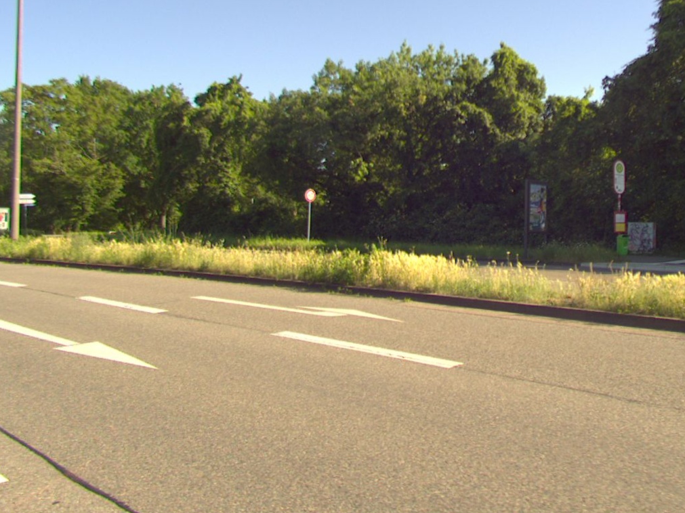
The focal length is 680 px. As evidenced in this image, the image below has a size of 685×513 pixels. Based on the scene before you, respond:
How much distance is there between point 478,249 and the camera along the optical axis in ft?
112

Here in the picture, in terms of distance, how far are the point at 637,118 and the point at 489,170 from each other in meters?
9.52

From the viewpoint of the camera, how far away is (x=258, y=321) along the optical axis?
11.9m

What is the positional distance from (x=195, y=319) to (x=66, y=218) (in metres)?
60.9

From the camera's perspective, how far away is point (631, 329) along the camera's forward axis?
28.8ft

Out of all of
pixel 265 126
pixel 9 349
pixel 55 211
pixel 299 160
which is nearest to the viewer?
pixel 9 349

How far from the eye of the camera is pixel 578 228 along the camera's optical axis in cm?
2965

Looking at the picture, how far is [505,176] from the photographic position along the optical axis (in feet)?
119

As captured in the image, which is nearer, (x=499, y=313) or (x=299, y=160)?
(x=499, y=313)

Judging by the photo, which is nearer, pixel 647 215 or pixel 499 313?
pixel 499 313

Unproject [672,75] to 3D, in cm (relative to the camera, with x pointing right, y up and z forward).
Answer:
(1383, 736, 2629)

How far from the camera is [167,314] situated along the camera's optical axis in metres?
13.2

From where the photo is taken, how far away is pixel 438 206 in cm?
3953

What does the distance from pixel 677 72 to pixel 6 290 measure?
2517 cm

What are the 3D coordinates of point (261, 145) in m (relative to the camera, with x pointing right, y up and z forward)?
(-4.58, 6.35, 40.21)

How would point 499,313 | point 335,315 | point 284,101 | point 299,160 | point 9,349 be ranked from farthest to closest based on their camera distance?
point 284,101, point 299,160, point 335,315, point 499,313, point 9,349

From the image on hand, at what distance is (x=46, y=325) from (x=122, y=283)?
6653mm

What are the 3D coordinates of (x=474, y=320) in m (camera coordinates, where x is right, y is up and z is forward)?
(2.09, -0.98, 10.55)

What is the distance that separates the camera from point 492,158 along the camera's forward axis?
36.1 meters

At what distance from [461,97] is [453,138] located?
229 centimetres

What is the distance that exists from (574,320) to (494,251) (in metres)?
24.2

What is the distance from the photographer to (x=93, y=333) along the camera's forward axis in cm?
1101

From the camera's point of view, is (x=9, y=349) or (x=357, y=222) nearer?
(x=9, y=349)
